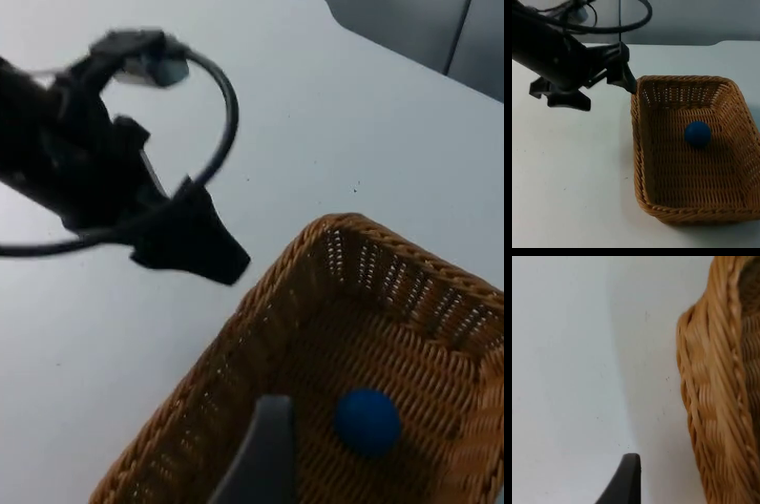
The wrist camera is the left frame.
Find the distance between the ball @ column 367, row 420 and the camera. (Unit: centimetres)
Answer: 43.0 centimetres
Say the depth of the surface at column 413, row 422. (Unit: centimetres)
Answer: 46.9 centimetres
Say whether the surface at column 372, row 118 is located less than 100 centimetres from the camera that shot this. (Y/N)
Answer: Y
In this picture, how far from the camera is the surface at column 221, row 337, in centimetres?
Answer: 44.7 centimetres
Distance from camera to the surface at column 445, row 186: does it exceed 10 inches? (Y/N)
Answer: Y
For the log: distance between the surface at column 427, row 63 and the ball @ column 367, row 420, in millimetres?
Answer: 466 millimetres
